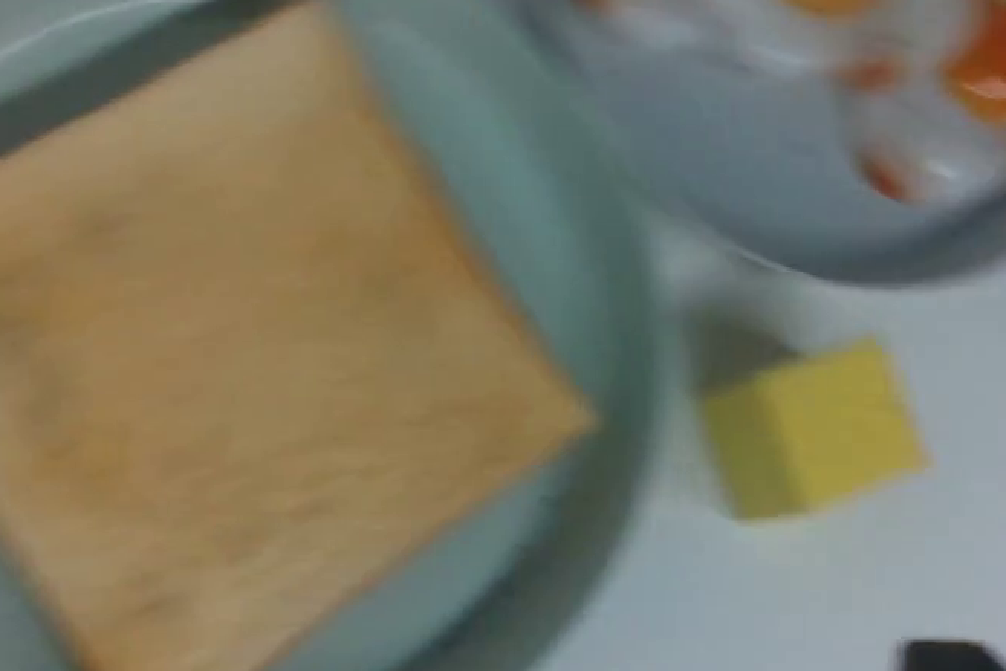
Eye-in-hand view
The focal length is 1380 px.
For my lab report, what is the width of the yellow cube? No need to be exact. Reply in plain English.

The yellow cube: about 3 centimeters.

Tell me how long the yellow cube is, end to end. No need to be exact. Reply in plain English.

5 centimeters or so.

